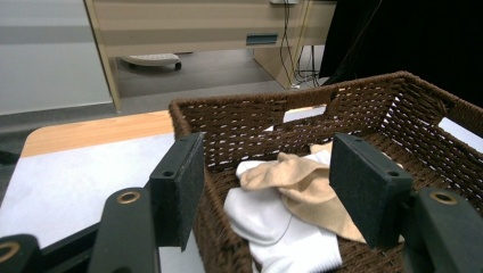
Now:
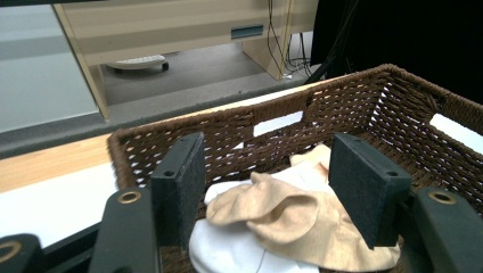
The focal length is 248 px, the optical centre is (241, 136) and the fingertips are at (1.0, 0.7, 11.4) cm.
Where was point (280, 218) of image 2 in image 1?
[307, 188]
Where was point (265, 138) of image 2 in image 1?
[292, 124]
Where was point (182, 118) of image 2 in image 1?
[229, 95]
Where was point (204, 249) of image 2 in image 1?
[238, 211]
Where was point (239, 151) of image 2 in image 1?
[269, 133]
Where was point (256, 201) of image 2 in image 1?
[287, 173]
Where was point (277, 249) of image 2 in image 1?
[303, 215]
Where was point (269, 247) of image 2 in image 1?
[296, 212]
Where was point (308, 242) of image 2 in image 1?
[329, 213]
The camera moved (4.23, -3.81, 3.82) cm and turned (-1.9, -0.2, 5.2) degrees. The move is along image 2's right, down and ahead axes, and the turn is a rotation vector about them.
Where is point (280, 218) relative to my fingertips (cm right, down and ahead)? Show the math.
Same point in image 1: (307, 188)
Lens distortion: small
Without the rotation = (307, 188) rotated by (1.9, 0.2, -5.2) degrees = (312, 173)
Parallax in y = 173 − 218 = -45 px
Pixels from centre = 173 − 136 = 37 px
Depth = (focal length × move down − pixels from centre × move ahead) ÷ parallax = (248 × (-3.81) − 37 × 3.82) ÷ (-45) = (-944.88 − 141.34) ÷ (-45) = -1086.22 ÷ (-45) = 24.1 cm
Right of the camera = (x − centre x) × depth ÷ focal length = (280 − 241) × 24.1 ÷ 248 = 3.8 cm
Down from the camera = (y − centre y) × depth ÷ focal length = (218 − 136) × 24.1 ÷ 248 = 8.0 cm
Offset = (right, down, depth) − fingertips = (3.8, 8.0, 24.1) − (1.0, 0.7, 11.4) = (2.8, 7.3, 12.7) cm
Between the fingers? no
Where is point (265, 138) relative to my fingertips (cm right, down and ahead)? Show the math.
Same point in image 1: (292, 124)
Lens distortion: small
Without the rotation = (292, 124) rotated by (1.9, 0.2, -5.2) degrees = (291, 111)
Parallax in y = 111 − 138 = -27 px
Pixels from centre = 111 − 136 = -25 px
Depth = (focal length × move down − pixels from centre × move ahead) ÷ parallax = (248 × (-3.81) − (-25) × 3.82) ÷ (-27) = (-944.88 − (-95.5)) ÷ (-27) = -849.38 ÷ (-27) = 31.5 cm
Right of the camera = (x − centre x) × depth ÷ focal length = (265 − 241) × 31.5 ÷ 248 = 3.0 cm
Down from the camera = (y − centre y) × depth ÷ focal length = (138 − 136) × 31.5 ÷ 248 = 0.3 cm
Offset = (right, down, depth) − fingertips = (3.0, 0.3, 31.5) − (1.0, 0.7, 11.4) = (2.0, -0.4, 20.1) cm
Between the fingers? no
